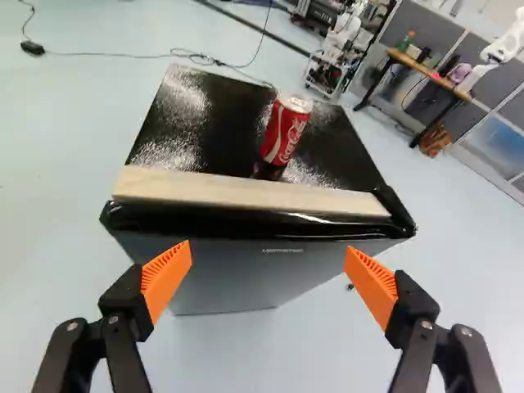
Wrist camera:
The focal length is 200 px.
* **length (the red drink can):** 5.3 inches
* **width of the red drink can:** 2.3 inches
* **direct distance the pale wooden strip–the red drink can:** 4.2 inches
